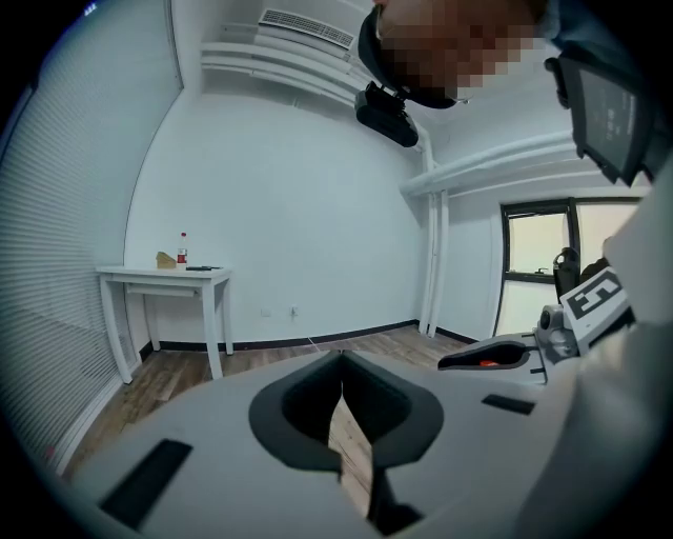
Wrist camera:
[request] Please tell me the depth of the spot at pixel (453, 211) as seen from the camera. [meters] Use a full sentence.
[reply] The spot at pixel (453, 211) is at a depth of 1.81 metres.
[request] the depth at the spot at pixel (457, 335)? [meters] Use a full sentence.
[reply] The spot at pixel (457, 335) has a depth from the camera of 1.70 metres.
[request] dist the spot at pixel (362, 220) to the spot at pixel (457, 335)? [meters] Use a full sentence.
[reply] Measured point to point, the spot at pixel (362, 220) and the spot at pixel (457, 335) are 1.91 metres apart.
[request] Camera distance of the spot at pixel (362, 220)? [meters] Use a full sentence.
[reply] The scene depth at the spot at pixel (362, 220) is 1.72 metres.
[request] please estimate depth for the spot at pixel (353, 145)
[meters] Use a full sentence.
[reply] The z-distance from the camera to the spot at pixel (353, 145) is 1.58 metres.
